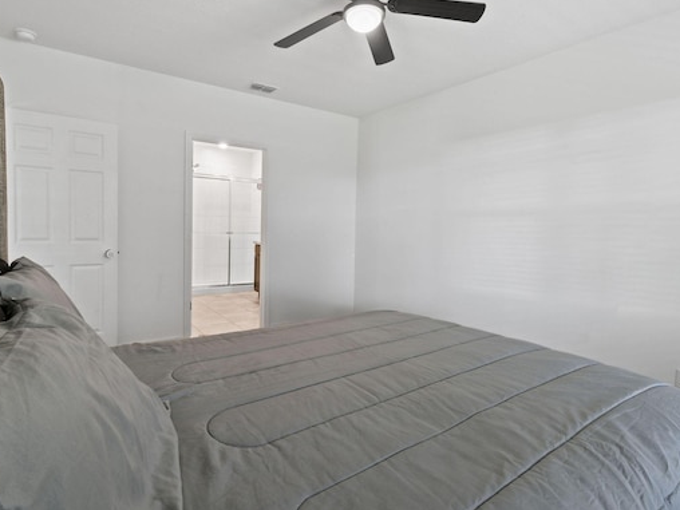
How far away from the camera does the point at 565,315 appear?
2826mm

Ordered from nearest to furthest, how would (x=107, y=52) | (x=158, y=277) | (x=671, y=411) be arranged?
(x=671, y=411) < (x=107, y=52) < (x=158, y=277)

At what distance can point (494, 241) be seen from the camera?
10.6ft

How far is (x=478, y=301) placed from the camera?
3349 mm

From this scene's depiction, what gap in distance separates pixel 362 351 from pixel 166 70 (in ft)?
9.98

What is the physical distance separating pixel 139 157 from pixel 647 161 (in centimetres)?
383

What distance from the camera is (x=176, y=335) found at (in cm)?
349

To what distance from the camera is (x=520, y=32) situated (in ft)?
8.42

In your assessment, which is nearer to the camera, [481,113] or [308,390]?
[308,390]

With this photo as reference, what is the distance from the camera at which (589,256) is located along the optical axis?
8.83 ft

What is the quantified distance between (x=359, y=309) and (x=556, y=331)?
2.24 meters

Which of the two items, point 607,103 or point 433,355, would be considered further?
point 607,103

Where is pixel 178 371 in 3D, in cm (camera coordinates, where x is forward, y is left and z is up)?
(129, 57, -41)

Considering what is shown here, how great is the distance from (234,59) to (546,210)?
108 inches

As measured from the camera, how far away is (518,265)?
3077 mm

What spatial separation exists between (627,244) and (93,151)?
3990 mm

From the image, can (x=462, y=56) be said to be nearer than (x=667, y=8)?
No

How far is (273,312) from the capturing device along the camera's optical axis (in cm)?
409

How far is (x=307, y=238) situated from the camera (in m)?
4.28

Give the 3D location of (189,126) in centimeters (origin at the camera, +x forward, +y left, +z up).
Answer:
(342, 144, 123)

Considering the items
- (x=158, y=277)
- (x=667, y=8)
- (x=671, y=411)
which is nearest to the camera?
(x=671, y=411)

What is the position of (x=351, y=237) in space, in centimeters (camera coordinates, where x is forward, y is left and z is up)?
(464, -13, 22)

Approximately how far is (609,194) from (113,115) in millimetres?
3882
